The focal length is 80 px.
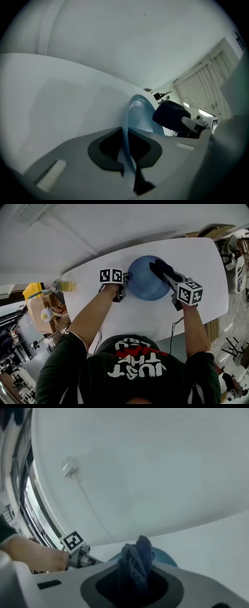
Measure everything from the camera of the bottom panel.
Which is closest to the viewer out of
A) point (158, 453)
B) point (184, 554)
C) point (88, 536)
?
point (184, 554)

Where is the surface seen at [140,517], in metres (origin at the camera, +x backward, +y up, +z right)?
(-0.396, -0.046, 0.083)

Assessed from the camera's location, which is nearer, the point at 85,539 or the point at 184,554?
the point at 184,554

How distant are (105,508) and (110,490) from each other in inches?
3.91

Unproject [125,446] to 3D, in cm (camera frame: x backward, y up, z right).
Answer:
(-31.0, 27.0, -0.2)

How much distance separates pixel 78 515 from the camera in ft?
1.656

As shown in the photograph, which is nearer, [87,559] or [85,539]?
[87,559]

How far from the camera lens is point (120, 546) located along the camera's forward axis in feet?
1.216

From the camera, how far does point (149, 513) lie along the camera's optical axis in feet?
1.237

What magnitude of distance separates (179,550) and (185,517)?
214 mm

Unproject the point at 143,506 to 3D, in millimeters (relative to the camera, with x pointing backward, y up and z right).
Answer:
(-375, 7, 90)

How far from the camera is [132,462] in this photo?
324 mm

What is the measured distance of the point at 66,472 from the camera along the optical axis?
396mm

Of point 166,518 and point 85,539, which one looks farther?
point 85,539

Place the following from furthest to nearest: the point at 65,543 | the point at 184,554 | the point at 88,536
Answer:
the point at 88,536 → the point at 65,543 → the point at 184,554

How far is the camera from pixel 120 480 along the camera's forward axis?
36.5 centimetres

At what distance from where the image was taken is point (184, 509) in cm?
31.9

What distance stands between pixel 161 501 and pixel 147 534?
20.5 centimetres

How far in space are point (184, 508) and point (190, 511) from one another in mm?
37

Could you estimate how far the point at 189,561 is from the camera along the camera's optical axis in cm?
14.1

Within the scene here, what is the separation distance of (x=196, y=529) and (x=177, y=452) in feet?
1.048

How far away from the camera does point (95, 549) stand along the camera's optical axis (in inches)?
18.04

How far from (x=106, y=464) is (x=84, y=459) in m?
0.137
